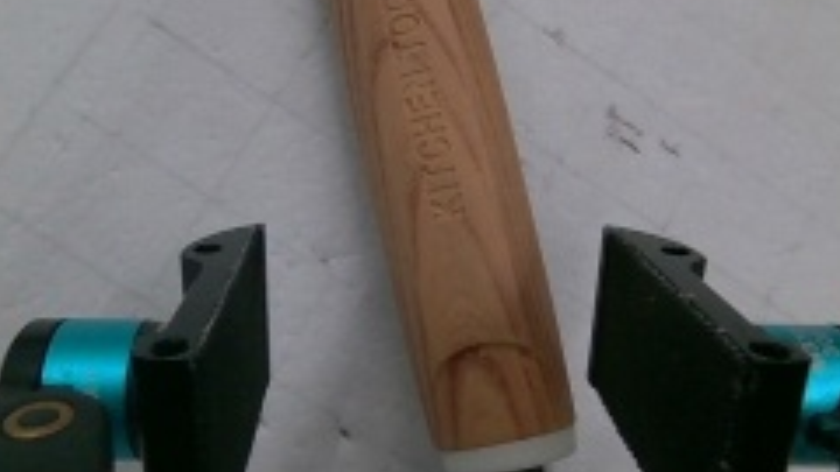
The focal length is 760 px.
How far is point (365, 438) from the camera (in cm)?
12.1
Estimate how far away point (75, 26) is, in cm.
12.0
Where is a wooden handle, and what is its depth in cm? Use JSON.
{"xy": [449, 201], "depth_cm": 10.8}
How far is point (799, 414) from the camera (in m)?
0.068
